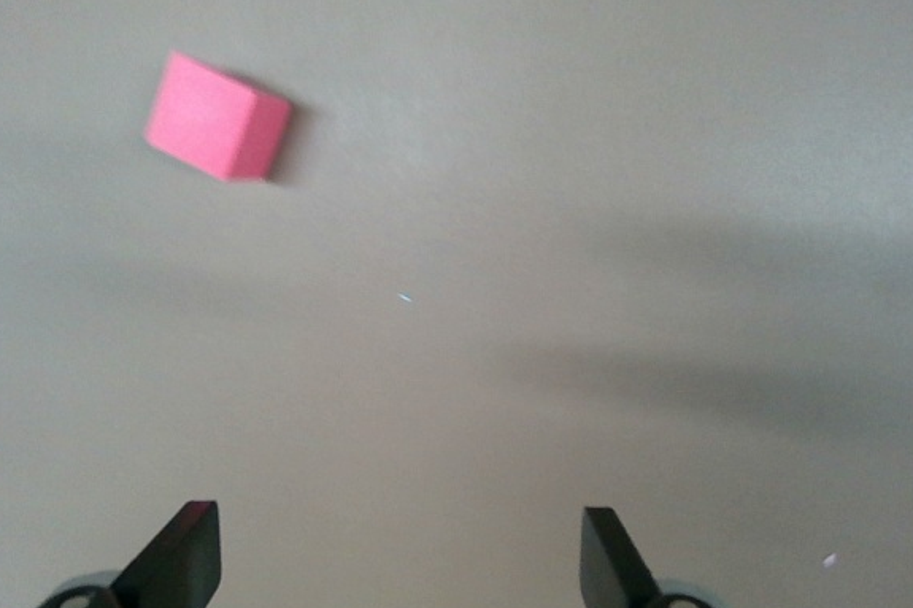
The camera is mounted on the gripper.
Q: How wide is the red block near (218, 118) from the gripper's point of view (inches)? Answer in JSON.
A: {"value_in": 2.5}
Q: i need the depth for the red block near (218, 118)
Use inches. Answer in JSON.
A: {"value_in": 15.2}
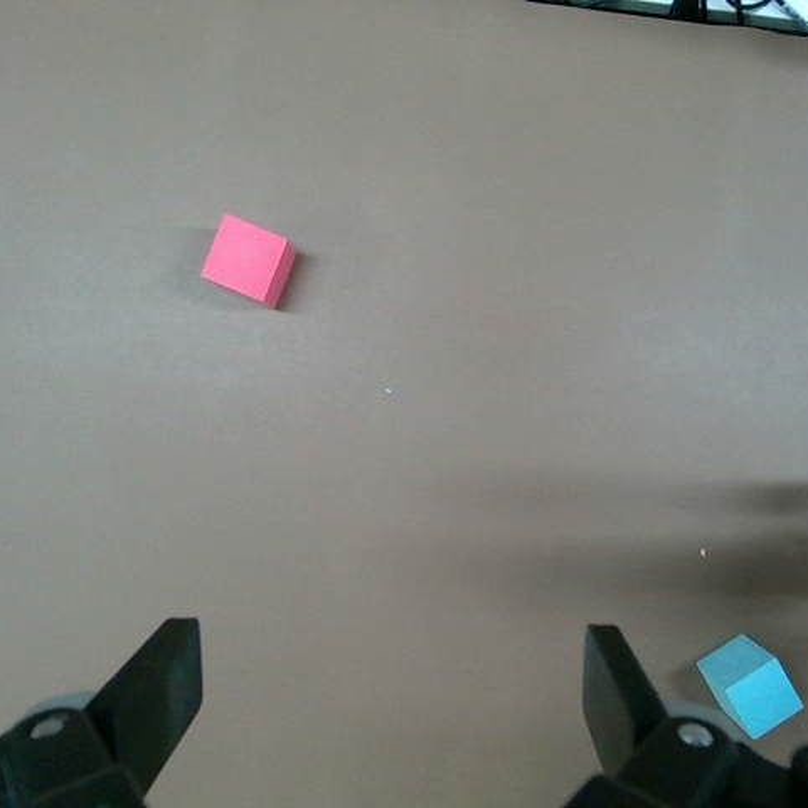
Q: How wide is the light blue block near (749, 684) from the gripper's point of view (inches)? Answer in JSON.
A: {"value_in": 2.7}
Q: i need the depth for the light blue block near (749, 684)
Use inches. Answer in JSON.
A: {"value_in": 24.2}
